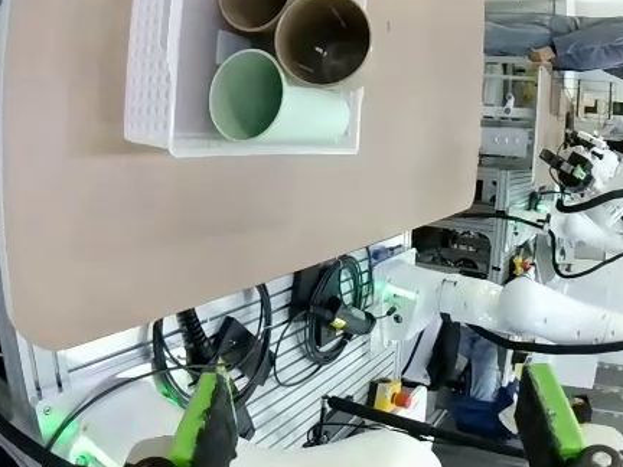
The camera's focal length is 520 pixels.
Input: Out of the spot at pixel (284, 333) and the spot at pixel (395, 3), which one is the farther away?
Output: the spot at pixel (284, 333)
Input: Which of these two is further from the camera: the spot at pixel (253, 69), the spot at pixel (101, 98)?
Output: the spot at pixel (253, 69)
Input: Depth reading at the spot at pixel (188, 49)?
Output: around 45.8 centimeters
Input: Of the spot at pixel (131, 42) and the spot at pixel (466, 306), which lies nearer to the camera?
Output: the spot at pixel (131, 42)
